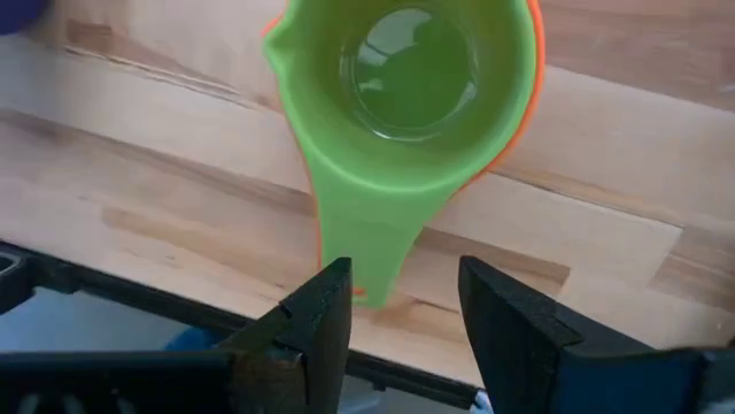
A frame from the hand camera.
- How far does the hand have to reach forward to get level with the green cup at (408, 104)?
- 8.2 cm
- Is the gripper's aim off the green cup at (408, 104) by no more than 2 cm? Answer yes or no.
- no
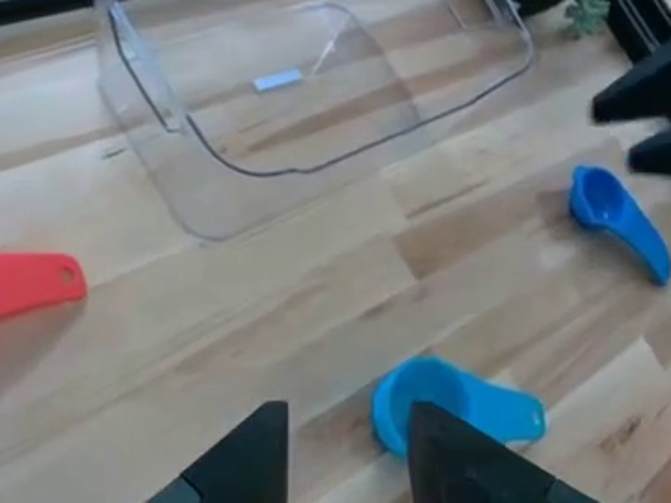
- How far does the hand have to reach forward to get level with the basket at (281, 80)?
- 39.2 cm
- Is the gripper's aim off the basket at (281, 80) by no more than 5 cm? Answer yes or no.
- no
